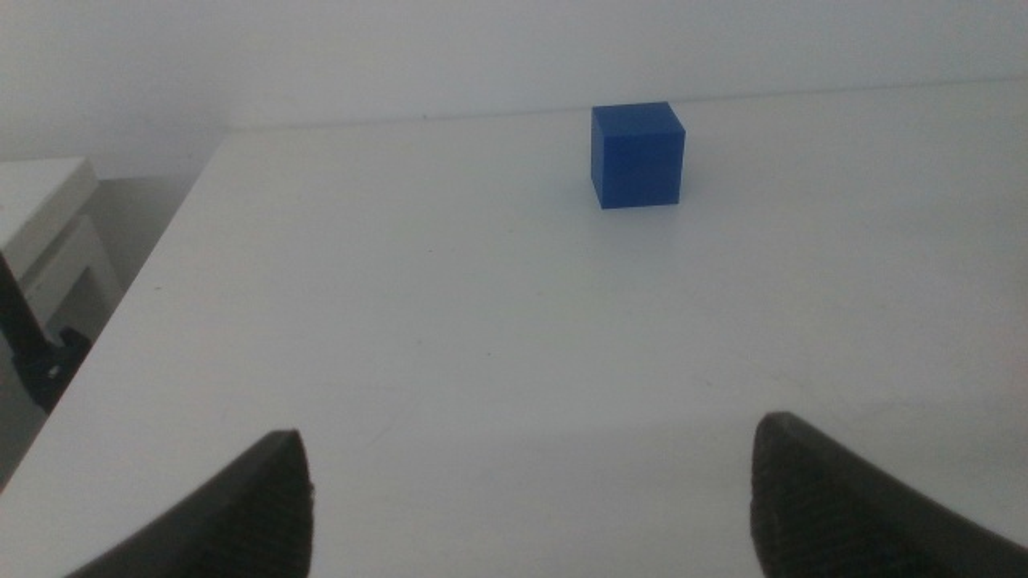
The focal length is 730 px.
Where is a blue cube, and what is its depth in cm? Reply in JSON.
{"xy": [638, 156], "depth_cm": 44.4}
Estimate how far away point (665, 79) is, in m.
0.604
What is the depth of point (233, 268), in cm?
43.8
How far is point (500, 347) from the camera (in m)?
0.365
